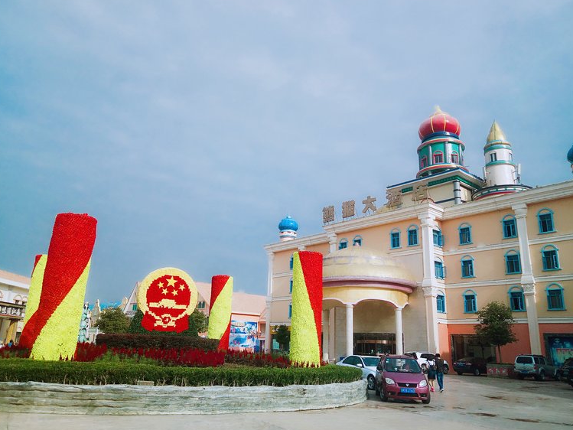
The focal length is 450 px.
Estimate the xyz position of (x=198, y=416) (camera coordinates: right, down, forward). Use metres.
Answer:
(-1.80, 4.11, 9.11)

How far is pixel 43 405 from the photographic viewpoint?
339 inches

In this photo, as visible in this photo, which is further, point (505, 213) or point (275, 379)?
point (505, 213)

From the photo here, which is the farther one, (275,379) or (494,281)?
(494,281)

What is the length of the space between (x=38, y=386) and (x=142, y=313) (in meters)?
11.3

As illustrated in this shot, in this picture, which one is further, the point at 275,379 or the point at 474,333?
the point at 474,333

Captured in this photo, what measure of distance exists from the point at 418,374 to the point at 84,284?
32.1 feet

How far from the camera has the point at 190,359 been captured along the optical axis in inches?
455

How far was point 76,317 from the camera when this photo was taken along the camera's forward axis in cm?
1141

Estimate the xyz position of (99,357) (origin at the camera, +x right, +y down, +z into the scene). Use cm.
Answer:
(-493, 377, 1174)

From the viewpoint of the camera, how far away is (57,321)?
10958mm

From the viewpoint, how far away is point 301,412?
34.5 ft

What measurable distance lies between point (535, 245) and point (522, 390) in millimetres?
11583

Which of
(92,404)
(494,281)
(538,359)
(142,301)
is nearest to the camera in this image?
(92,404)

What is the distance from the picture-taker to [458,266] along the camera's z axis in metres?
29.6

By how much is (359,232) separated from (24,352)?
25646mm

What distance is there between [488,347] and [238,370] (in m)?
23.4

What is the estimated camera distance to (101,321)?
43094 millimetres

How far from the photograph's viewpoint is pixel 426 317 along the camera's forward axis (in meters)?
28.1

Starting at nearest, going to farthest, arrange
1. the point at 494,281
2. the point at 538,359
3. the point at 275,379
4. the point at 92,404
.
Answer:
1. the point at 92,404
2. the point at 275,379
3. the point at 538,359
4. the point at 494,281

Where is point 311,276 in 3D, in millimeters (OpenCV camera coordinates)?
(825, 2019, 14616)

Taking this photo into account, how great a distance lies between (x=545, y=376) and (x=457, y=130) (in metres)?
22.8

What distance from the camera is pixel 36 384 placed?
28.5 ft
